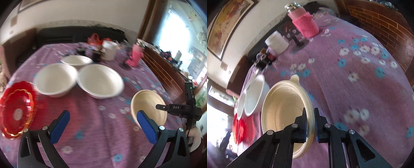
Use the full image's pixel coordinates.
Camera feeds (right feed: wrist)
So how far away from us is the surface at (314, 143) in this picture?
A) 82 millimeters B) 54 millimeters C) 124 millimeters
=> C
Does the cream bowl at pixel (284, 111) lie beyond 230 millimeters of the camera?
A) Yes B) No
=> B
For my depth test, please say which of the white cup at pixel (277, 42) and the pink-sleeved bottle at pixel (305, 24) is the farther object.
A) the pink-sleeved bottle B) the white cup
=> B
